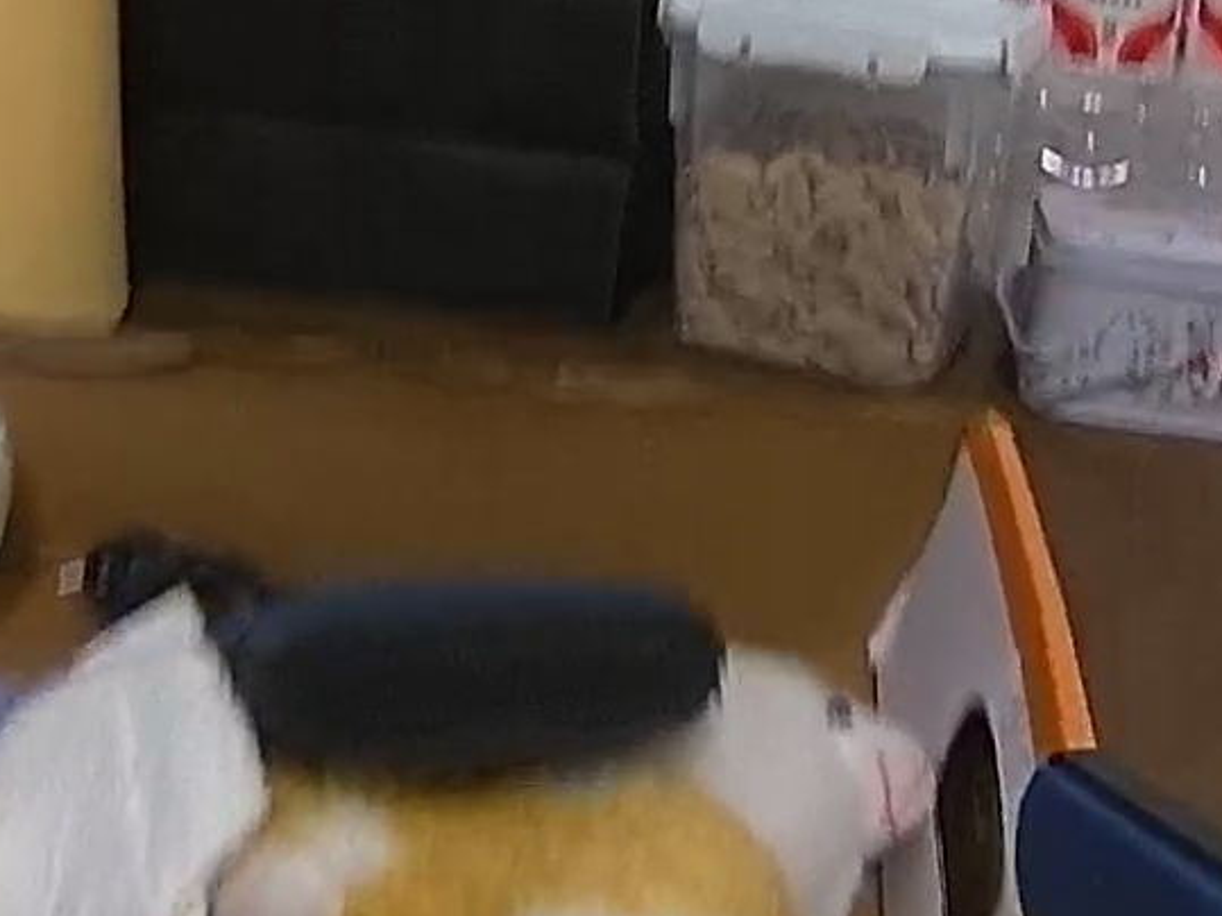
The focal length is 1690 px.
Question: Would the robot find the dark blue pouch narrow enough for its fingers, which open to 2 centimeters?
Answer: No

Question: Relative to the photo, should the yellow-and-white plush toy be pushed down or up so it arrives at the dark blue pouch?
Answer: Up

